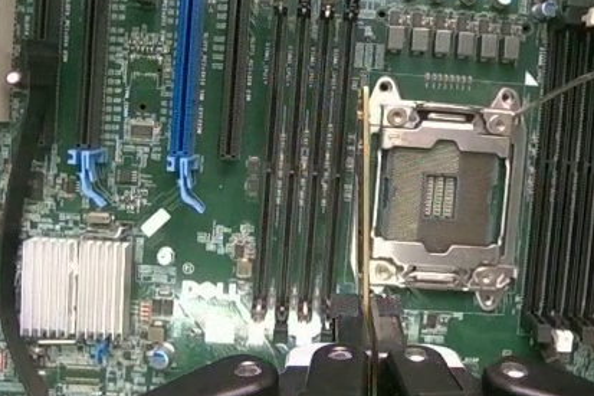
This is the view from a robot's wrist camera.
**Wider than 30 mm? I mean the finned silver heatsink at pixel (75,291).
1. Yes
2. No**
1.

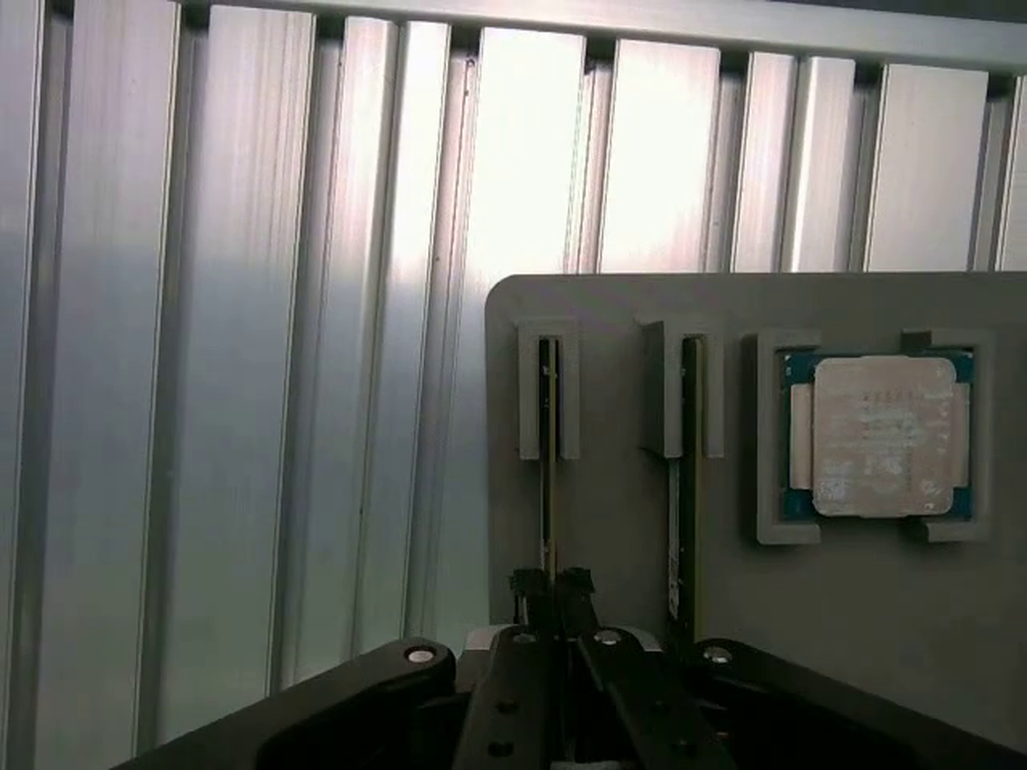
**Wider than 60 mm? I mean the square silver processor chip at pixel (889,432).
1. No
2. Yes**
1.

